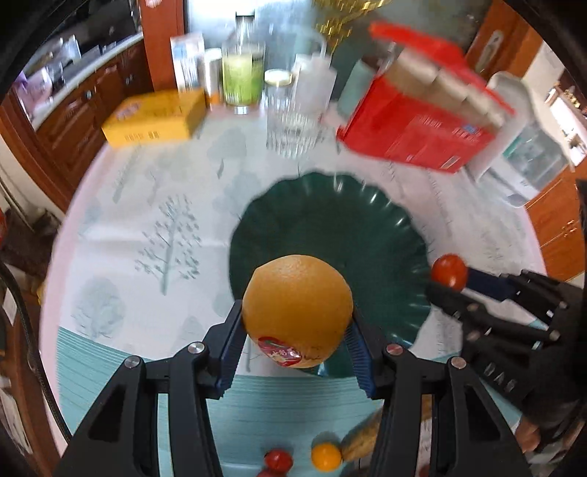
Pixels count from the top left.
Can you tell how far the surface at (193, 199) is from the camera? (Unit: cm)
About 26.8 cm
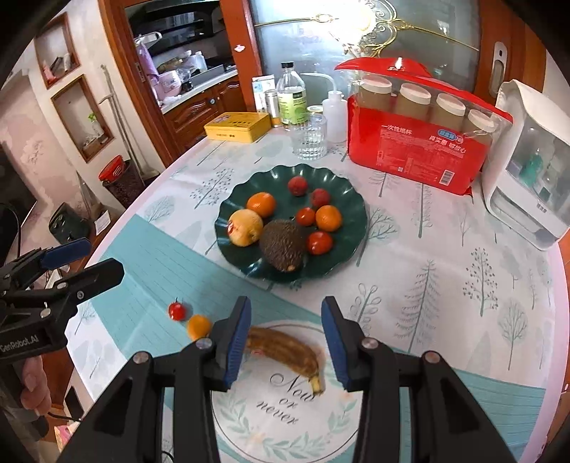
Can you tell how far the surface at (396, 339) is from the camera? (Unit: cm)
About 23.3 cm
